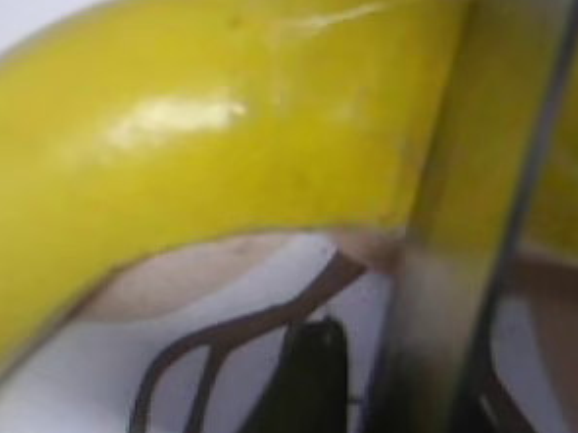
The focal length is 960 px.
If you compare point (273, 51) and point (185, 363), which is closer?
point (273, 51)

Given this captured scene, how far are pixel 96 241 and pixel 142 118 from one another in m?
0.016

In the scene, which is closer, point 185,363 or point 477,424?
point 477,424

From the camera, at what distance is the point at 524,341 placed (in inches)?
5.13

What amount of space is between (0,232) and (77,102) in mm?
18

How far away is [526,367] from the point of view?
131mm

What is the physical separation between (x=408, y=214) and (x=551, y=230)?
15 millimetres

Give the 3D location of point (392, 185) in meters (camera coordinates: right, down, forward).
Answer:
(0.011, -0.003, 0.098)

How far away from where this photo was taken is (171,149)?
0.324ft

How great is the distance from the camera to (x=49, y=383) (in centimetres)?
13.9

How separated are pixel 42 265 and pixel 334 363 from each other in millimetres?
34

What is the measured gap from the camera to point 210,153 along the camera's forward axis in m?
0.099

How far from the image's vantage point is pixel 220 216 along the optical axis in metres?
0.103

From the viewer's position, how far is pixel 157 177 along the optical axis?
101 mm

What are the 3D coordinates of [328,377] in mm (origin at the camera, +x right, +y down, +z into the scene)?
(4, 17, 105)

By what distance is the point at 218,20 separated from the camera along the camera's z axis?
0.095m

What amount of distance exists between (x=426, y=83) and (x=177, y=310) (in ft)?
0.184

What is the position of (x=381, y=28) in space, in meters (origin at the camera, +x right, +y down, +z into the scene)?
(0.009, -0.019, 0.093)

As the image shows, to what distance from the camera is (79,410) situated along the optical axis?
139 mm

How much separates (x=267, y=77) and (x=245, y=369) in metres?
0.053
